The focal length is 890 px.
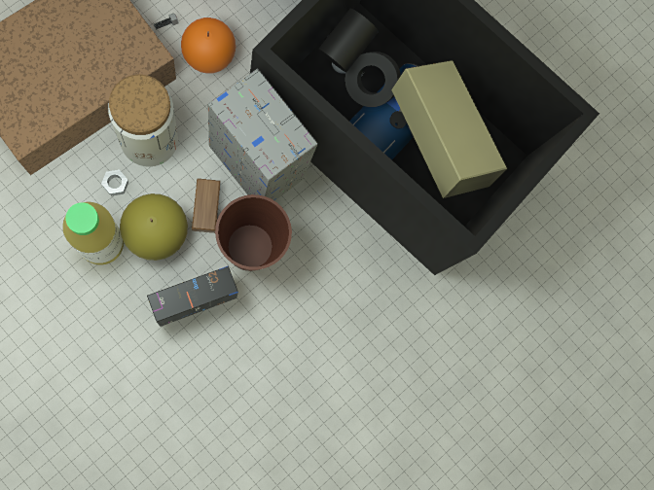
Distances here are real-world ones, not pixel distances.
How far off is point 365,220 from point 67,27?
39.6cm

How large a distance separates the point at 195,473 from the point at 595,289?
513 millimetres

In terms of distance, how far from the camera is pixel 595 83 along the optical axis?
110.5 centimetres

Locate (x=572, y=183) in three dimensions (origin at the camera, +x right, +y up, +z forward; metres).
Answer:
(0.298, 0.075, 1.080)

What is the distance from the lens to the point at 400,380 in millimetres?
1016

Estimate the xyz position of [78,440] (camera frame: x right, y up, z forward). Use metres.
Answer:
(-0.270, -0.213, 0.962)

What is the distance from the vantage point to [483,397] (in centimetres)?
102.4

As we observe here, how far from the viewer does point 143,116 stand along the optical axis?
2.911 feet

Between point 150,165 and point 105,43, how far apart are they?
14.3 cm

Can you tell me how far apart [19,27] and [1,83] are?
0.065m

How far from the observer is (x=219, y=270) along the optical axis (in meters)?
0.942

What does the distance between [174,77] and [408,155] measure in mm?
289

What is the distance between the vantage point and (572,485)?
3.349ft

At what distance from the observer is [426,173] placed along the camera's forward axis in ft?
3.465

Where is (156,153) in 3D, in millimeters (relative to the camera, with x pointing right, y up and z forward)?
(-186, 100, 964)

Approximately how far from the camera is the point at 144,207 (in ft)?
3.105

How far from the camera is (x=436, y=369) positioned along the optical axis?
1023 millimetres

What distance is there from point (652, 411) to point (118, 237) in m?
0.647
